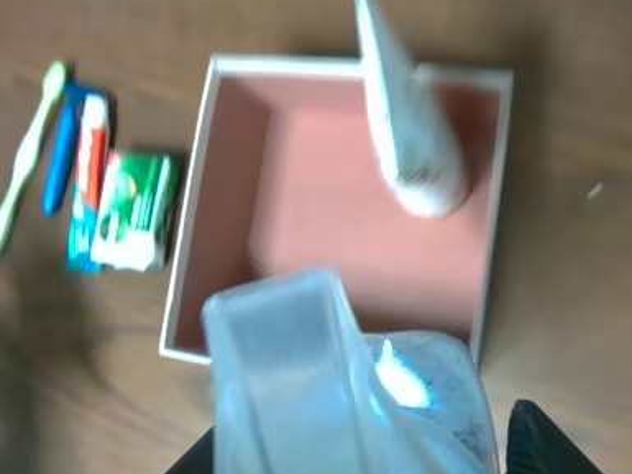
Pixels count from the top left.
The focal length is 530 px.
<question>How far is pixel <91, 337> from me, looking through this camera in millimetres? Tell me briefly.</question>
<answer>472 mm or so.</answer>
<question>what's the real distance pixel <462, 274> to pixel <552, 248>
Measure in millimetres. Tell me briefly.</question>
<answer>approx 66 mm</answer>
<question>Along the viewing direction, how far away is pixel <274, 202> in millimetres? Tell me briefly.</question>
<answer>431 mm.</answer>
<question>Which of the two, pixel <462, 274> or pixel <199, 46>, is further from the camera? Tell me briefly.</question>
<answer>Pixel <199, 46>, I'd say.</answer>
<question>what's the gap in depth from pixel <552, 248> to pixel <84, 438>
Measure in millimetres. Tell me briefly.</question>
<answer>Something like 106 mm.</answer>
